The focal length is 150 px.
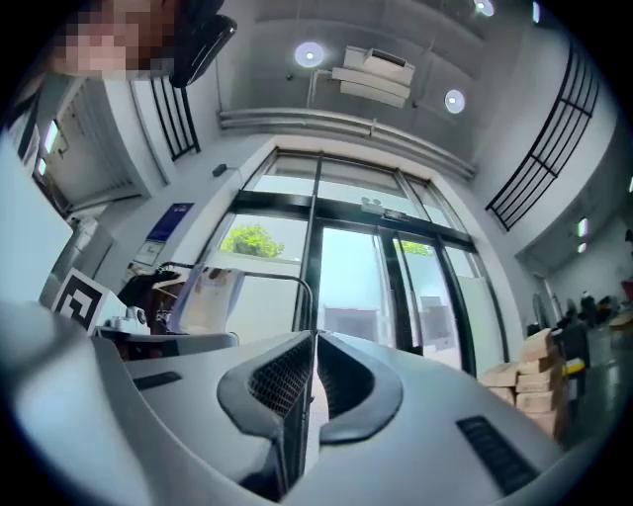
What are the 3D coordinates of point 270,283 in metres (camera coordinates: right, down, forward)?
(-0.371, 0.200, 1.176)

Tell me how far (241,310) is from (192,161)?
7.481ft

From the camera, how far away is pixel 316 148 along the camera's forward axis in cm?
263.0

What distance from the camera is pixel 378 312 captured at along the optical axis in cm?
110.6

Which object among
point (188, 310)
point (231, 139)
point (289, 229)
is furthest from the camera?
point (231, 139)

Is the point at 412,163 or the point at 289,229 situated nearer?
the point at 289,229

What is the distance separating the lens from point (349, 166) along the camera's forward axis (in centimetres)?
281.7

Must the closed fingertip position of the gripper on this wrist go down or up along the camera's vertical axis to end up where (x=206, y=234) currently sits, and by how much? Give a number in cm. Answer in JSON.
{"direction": "up", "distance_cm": 26.4}

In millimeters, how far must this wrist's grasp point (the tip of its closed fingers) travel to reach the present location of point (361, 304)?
1131

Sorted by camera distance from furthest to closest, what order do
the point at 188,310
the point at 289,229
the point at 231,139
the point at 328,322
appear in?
the point at 231,139 > the point at 289,229 > the point at 328,322 > the point at 188,310

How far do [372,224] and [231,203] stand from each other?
1.586 metres

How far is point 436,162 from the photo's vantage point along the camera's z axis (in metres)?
2.599

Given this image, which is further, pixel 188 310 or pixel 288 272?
pixel 288 272

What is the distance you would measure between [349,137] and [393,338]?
343.4cm

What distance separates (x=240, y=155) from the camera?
169.0 centimetres

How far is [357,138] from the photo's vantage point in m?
2.542

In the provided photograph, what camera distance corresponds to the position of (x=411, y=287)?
122.0 centimetres

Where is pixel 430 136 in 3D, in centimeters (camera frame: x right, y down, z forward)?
(262.0, -279.1, 235.2)

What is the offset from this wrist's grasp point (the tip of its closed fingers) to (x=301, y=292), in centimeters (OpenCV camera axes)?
(-10.2, 18.8, 95.0)

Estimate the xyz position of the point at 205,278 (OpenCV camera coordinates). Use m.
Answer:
(-0.589, 0.105, 0.686)

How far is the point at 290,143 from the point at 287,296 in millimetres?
2980

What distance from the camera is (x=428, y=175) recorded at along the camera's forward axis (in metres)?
2.722

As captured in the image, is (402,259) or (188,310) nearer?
(188,310)

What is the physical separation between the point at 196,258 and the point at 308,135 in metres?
2.868

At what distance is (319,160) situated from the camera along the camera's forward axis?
7.684 ft

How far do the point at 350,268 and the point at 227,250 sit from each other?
3.765ft

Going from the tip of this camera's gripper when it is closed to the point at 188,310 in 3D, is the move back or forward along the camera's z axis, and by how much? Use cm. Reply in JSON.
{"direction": "forward", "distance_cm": 47.4}
